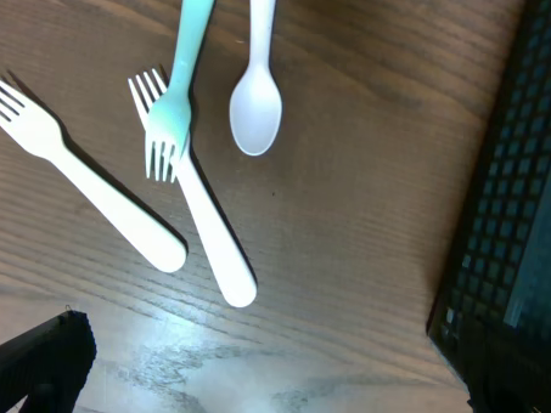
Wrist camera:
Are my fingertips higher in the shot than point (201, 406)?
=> Yes.
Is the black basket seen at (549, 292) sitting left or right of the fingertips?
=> Right.
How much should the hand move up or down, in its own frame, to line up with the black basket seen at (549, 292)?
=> 111 millimetres down.
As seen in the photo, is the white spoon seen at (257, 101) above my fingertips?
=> Yes.
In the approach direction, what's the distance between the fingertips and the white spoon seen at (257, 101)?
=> 181 millimetres.
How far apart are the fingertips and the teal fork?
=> 173 millimetres.
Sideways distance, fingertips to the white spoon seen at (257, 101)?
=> 9 millimetres left.
